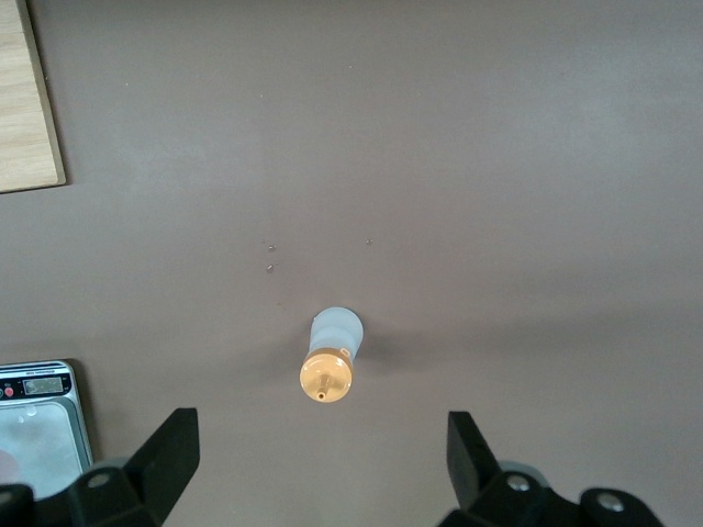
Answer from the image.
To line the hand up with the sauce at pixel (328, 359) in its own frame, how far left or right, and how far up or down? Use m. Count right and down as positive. [-0.012, 0.064]
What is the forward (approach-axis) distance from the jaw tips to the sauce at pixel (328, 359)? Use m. 0.253
